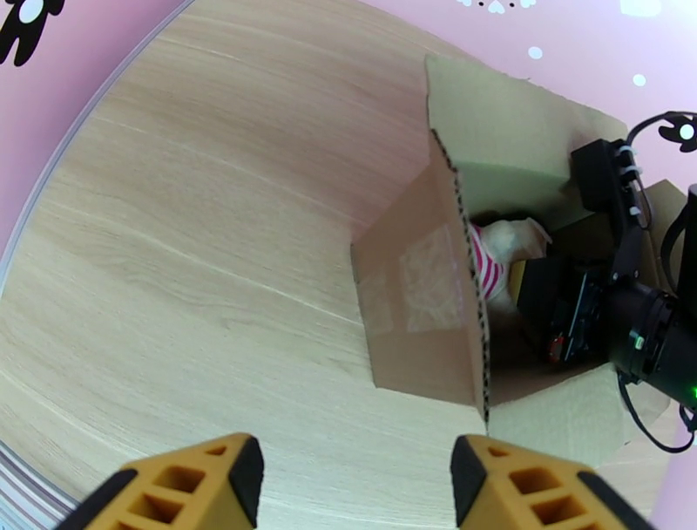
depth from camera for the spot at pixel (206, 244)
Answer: 29.7 cm
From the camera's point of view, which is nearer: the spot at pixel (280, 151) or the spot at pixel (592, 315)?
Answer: the spot at pixel (592, 315)
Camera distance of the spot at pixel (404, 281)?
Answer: 23.1 cm
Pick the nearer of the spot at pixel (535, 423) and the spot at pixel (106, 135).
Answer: the spot at pixel (535, 423)
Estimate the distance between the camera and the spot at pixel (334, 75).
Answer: 37.5 cm
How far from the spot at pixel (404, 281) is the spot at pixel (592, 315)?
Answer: 12.8 cm
